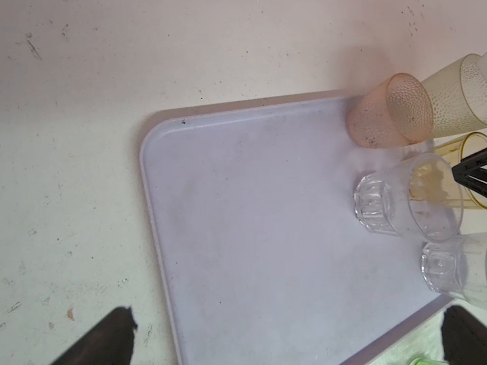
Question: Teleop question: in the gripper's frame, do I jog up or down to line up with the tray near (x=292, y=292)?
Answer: down

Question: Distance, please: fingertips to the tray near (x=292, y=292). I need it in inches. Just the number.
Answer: 9.5

